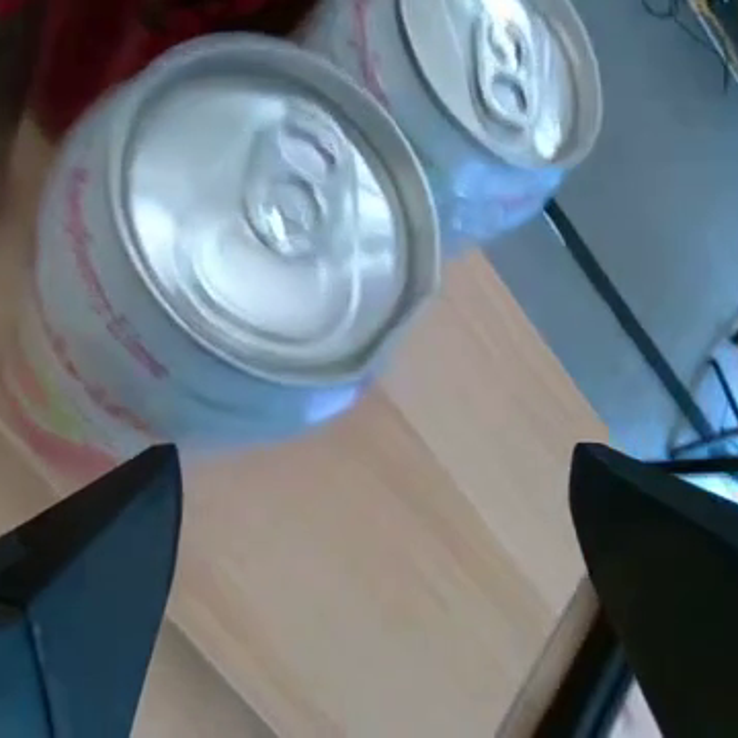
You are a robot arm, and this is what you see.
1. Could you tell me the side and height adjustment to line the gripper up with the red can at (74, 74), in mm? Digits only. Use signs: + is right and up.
(-86, 70)
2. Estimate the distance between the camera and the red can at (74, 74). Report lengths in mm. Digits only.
212
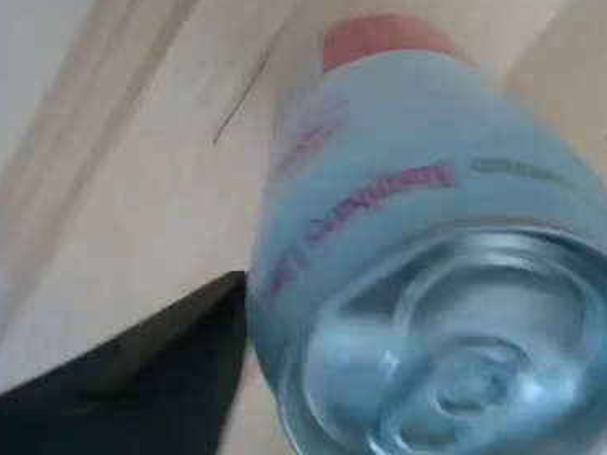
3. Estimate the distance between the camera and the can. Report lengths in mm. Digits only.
83
